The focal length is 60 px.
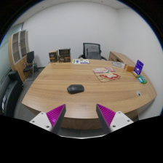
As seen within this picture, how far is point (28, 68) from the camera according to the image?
56.01 inches

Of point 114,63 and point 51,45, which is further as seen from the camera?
point 51,45

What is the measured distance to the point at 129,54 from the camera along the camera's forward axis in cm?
116.7

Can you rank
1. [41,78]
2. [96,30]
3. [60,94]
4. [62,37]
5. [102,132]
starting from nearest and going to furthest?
[60,94]
[41,78]
[102,132]
[96,30]
[62,37]

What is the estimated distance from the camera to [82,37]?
149.5 centimetres

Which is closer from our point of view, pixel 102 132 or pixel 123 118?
pixel 123 118

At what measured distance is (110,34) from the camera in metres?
1.346

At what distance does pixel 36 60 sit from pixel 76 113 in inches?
99.27

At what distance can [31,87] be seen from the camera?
40.1 centimetres

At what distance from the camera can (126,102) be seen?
0.331m

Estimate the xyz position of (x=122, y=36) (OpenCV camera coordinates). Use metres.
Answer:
(1.242, -1.368, 1.210)

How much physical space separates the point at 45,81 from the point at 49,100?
20.2 centimetres

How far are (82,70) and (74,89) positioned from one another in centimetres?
26.5

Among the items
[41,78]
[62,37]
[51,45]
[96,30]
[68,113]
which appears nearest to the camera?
[68,113]

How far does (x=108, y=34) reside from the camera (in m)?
1.358

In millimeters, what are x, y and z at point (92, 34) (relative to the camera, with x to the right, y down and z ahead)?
(296, -1318, 1423)

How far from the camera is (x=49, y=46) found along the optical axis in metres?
1.611

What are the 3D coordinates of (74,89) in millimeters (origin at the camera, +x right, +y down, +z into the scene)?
(-43, 49, 389)

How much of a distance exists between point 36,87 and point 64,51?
0.495m

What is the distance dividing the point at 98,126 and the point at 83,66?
724 mm

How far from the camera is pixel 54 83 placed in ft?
1.501

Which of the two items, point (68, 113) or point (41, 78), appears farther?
point (41, 78)

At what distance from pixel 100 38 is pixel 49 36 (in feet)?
5.179
